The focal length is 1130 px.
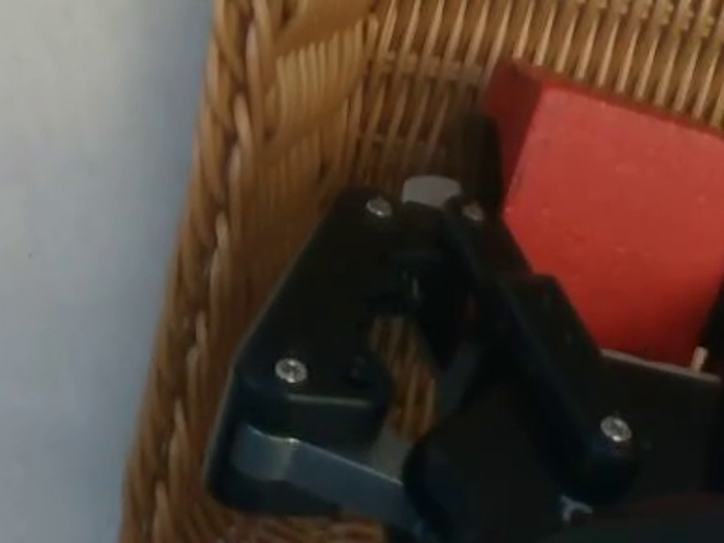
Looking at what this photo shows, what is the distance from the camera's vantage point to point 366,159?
296 millimetres

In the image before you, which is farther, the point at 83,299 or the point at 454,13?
the point at 83,299

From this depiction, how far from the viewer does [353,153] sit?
0.29 m

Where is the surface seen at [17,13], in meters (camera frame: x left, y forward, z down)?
(0.083, 0.292, -0.062)

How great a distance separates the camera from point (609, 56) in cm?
28.4

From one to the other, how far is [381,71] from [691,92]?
7.9 cm

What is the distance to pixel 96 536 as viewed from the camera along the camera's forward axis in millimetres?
357

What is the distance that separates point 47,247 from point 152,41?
0.211 ft

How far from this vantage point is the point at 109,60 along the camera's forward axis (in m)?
0.30

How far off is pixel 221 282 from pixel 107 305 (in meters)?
0.08

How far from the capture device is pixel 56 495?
0.35 metres

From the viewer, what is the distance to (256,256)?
27.0cm

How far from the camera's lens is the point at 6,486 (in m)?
0.35

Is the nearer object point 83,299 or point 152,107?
point 152,107

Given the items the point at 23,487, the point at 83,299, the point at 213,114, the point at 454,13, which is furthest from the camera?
the point at 23,487

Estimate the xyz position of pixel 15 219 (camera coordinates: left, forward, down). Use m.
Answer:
(0.091, 0.314, -0.013)

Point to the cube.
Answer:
(637,221)

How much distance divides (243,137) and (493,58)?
7.4cm
